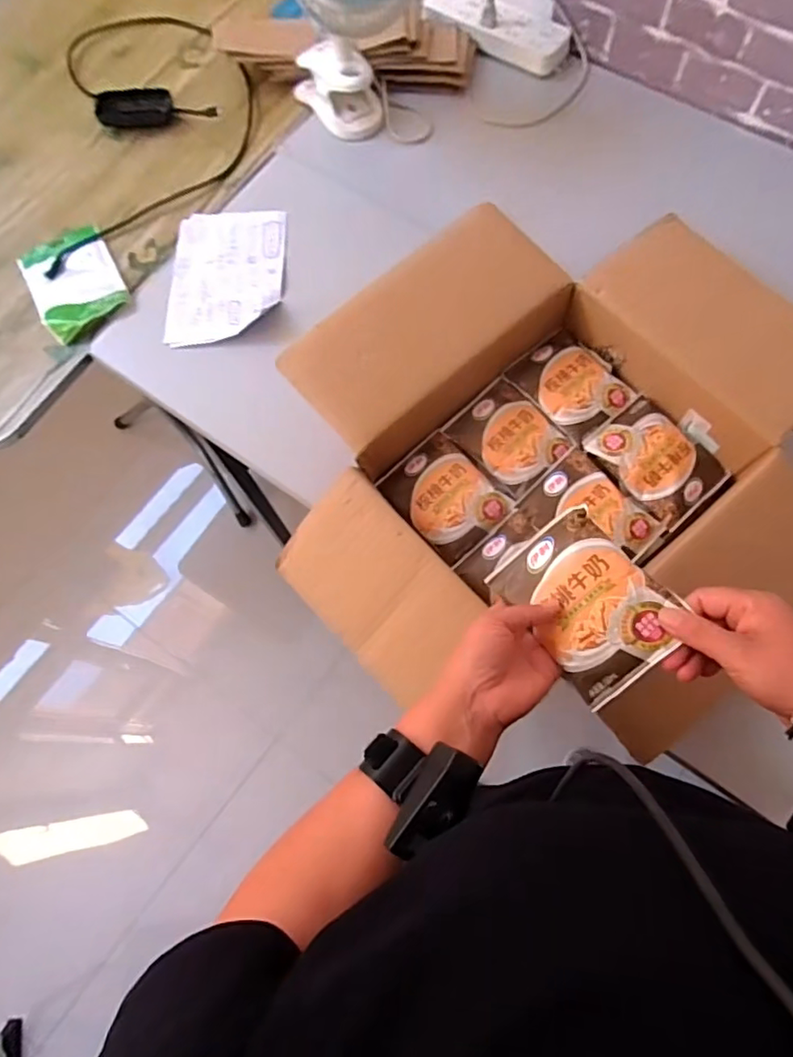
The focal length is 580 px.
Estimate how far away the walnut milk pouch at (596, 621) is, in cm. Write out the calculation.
Edge pixels: (531, 537), (652, 669)
Real span ≈ 13.5 cm
Span in the image = √((652 - 531)² + (669 - 537)²) = 179 px
Distance from the camera = focal length · real span / span in the image = 580 · 13.5 / 179 = 43.7 cm
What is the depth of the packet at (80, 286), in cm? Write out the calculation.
Edge pixels: (43, 243), (90, 337)
Real span ≈ 14.1 cm
Span in the image = √((90 - 43)² + (337 - 243)²) = 105 px
Distance from the camera = focal length · real span / span in the image = 580 · 14.1 / 105 = 77.9 cm
